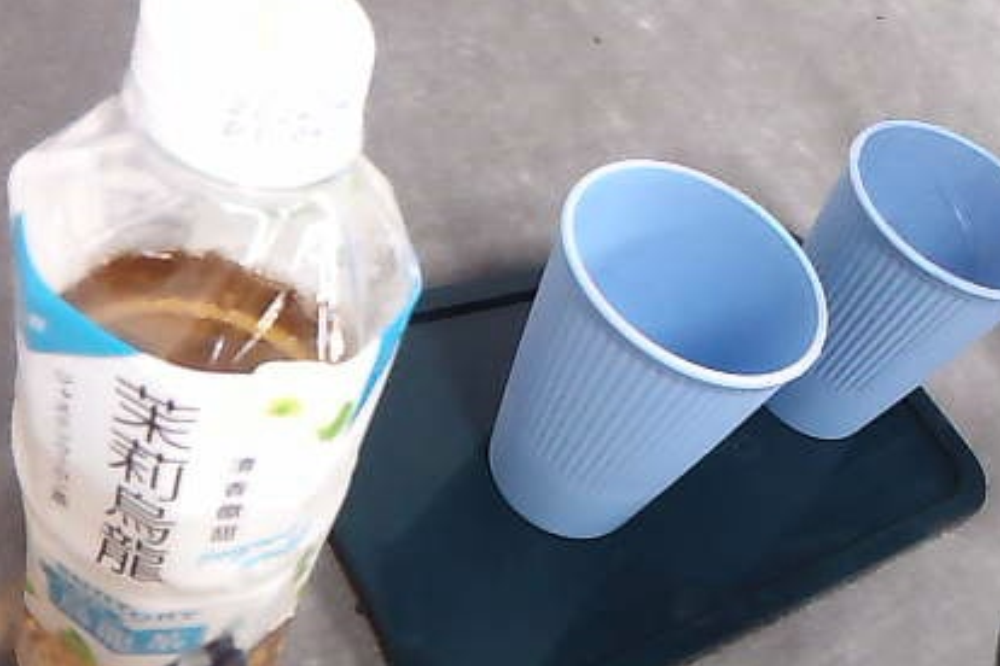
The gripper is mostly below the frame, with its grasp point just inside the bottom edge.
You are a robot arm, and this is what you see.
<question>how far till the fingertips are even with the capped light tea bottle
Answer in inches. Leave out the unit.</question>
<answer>1.9</answer>
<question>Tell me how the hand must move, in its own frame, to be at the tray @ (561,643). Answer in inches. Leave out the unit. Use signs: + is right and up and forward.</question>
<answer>-0.8, -4.8, 7.6</answer>
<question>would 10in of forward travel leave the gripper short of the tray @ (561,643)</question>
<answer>Nope.</answer>
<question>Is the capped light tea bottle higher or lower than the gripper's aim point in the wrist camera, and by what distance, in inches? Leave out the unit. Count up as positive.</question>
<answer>0.8</answer>
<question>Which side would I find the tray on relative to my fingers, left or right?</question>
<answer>left</answer>
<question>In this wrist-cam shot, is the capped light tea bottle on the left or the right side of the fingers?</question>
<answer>left</answer>
